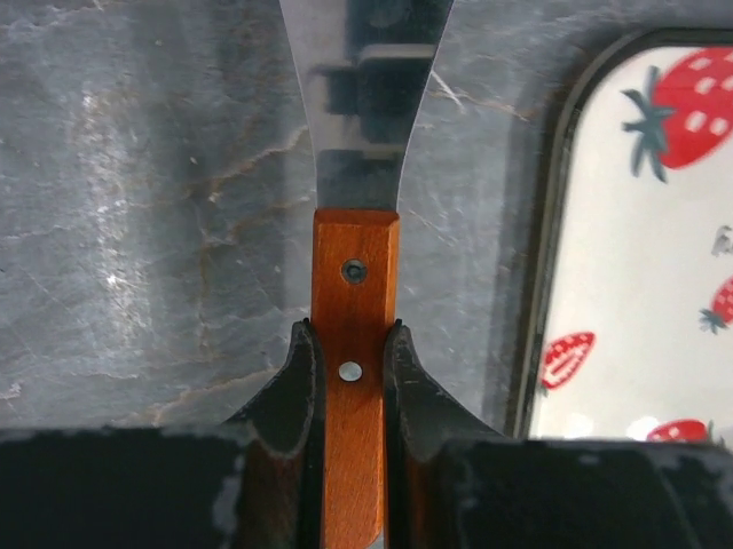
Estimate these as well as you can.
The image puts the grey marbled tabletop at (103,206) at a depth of 17 cm.
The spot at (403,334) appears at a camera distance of 13 cm.
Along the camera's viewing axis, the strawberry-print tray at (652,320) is 27 cm out.
